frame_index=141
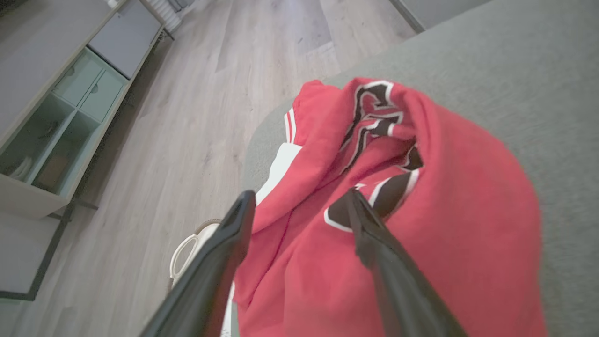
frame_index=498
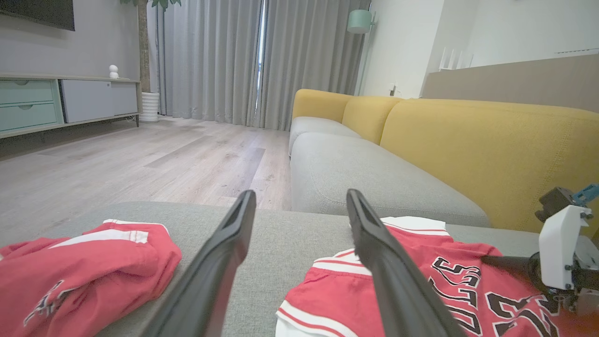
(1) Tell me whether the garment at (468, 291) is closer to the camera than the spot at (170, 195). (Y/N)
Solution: Y
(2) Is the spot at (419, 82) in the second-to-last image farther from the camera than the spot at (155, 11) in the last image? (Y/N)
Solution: N
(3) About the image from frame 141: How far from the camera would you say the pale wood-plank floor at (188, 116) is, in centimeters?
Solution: around 129 centimeters
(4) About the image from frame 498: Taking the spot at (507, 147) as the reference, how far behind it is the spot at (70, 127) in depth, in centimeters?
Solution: around 141 centimeters
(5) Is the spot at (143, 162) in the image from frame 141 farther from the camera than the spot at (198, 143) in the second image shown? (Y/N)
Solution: N
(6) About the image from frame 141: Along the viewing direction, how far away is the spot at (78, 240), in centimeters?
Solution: around 122 centimeters
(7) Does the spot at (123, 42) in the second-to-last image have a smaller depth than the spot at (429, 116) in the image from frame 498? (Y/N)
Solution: N
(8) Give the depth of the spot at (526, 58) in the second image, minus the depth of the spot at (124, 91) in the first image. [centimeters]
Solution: -37 centimeters
